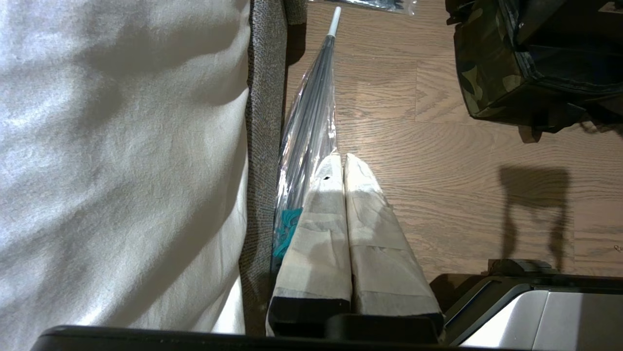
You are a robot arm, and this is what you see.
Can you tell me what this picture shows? A gripper with two pale fingers points down at a wooden floor, with a long, thin item in clear plastic beside a grey fabric edge, white cloth on the left and a camouflage-patterned bag at the upper right.
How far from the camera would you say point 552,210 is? Around 24.2 inches.
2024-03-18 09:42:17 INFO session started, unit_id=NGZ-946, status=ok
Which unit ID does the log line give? The unit ID in the log line is NGZ-946.
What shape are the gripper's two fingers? They are long and taper toward rounded tips.
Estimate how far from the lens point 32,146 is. Maybe 3.8 inches.
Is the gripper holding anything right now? Nothing appears to be held.
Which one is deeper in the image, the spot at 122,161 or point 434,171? Point 434,171 is farther.
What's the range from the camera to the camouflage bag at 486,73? 22.0 inches.
